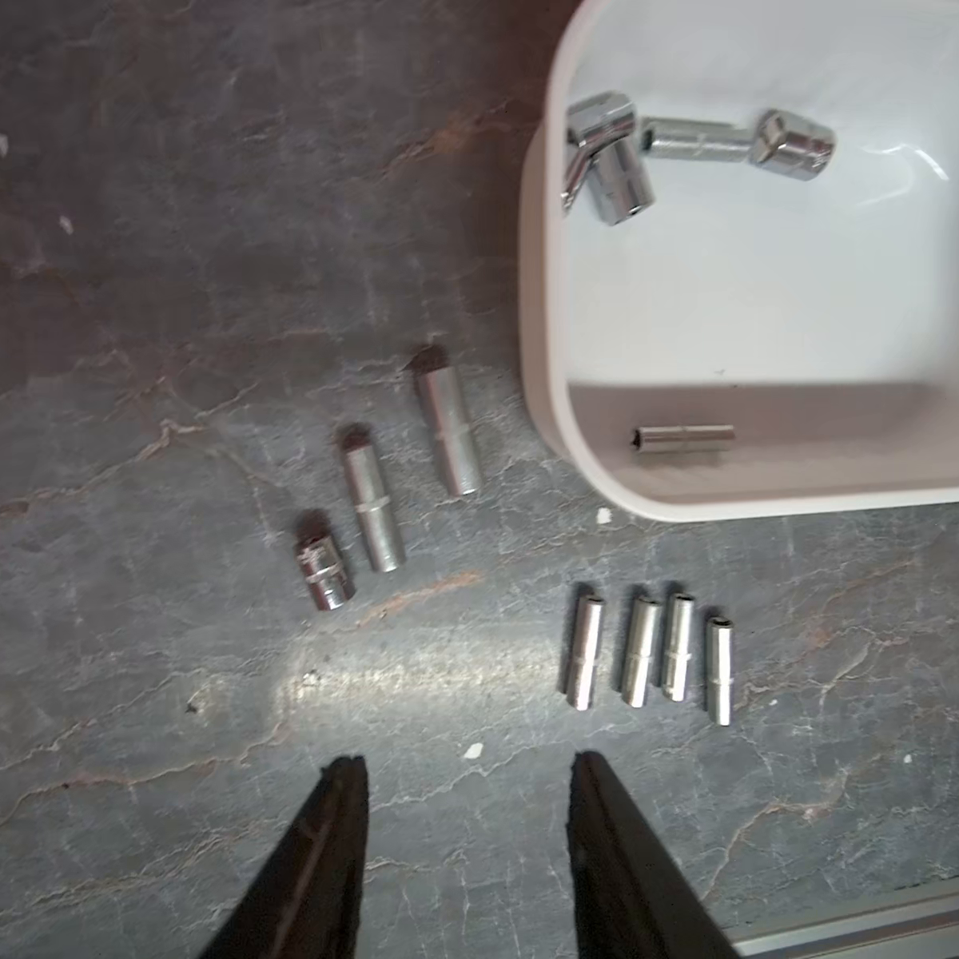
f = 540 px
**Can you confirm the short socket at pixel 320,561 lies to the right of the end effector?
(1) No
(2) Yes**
1

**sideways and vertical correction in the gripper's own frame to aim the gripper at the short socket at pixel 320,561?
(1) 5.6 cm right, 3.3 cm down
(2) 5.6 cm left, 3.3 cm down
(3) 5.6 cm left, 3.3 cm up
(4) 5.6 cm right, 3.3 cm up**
2

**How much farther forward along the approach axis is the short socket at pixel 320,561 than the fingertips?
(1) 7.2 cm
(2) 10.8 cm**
2

